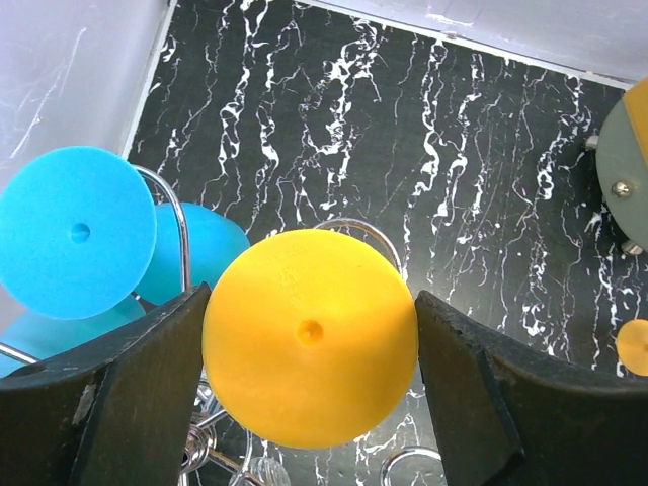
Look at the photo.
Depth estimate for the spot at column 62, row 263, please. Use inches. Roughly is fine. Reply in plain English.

Its depth is about 7 in.

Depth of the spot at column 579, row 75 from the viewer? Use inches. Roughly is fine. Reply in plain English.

I'd say 23 in.

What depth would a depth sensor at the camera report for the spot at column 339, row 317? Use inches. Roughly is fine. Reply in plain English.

I'd say 5 in.

